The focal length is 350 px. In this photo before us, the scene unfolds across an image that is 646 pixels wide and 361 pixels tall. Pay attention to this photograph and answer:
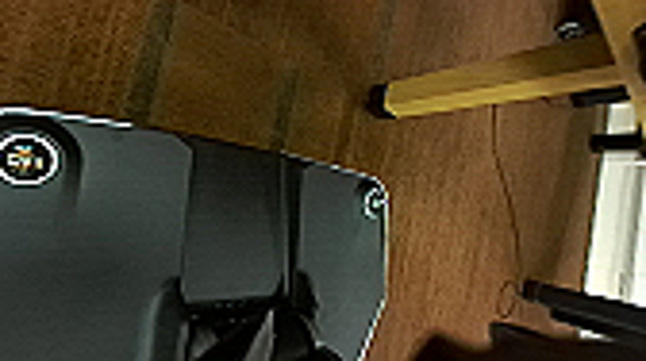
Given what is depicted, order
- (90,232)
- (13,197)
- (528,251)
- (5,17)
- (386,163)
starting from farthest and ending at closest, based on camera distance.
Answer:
1. (528,251)
2. (386,163)
3. (5,17)
4. (90,232)
5. (13,197)

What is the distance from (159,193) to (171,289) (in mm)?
124

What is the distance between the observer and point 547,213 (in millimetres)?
2123

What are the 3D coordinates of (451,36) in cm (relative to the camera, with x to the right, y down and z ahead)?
(49.3, -55.2, 133.2)

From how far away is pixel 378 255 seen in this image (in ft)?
2.326

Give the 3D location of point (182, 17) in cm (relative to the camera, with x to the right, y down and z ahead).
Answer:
(-29.1, -34.1, 72.6)

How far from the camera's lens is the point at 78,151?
39.1 centimetres

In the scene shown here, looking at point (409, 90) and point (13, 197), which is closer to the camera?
point (13, 197)

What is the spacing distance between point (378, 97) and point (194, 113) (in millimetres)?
533

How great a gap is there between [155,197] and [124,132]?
0.087m

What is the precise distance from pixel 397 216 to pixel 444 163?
32.9 cm

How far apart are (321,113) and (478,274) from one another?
113.8cm

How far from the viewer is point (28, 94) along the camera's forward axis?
0.576m

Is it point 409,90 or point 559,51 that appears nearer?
point 559,51

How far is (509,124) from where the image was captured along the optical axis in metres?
1.709

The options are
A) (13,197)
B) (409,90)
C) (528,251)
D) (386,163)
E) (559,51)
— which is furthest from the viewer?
(528,251)

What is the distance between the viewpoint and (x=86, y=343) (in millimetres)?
405

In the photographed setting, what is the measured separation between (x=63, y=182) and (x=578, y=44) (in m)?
0.871

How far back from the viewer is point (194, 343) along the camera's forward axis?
0.417 meters

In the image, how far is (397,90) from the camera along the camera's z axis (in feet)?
3.229

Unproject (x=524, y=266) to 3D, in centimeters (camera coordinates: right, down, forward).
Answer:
(112.5, 48.3, 194.0)

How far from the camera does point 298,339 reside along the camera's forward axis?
1.526 ft

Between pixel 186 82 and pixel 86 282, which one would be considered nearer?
pixel 86 282
